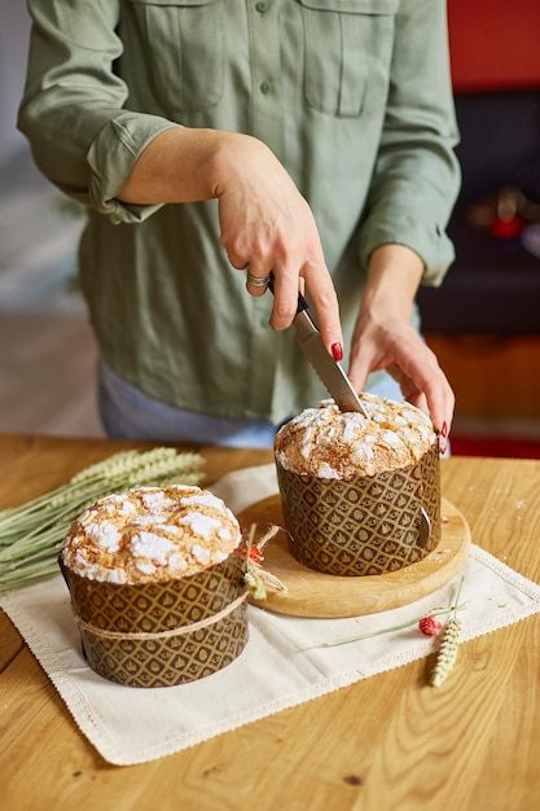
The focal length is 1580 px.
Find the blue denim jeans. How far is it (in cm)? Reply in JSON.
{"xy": [184, 422], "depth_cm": 166.2}
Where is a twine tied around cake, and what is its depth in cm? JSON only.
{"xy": [162, 634], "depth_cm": 117.0}
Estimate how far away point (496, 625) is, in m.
1.234
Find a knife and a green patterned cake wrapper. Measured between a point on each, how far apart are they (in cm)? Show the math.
Knife: pixel (323, 359), depth ≈ 132.3 cm
Green patterned cake wrapper: pixel (162, 625), depth ≈ 116.7 cm
Gap across the image ≈ 23.6 cm
Depth gap = 132.3 - 116.7 = 15.6 cm
Distance = sqrt(gap across the image^2 + depth gap^2) = sqrt(23.6^2 + 15.6^2) = 28.3 cm
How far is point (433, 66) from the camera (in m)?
1.619
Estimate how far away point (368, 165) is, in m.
1.623
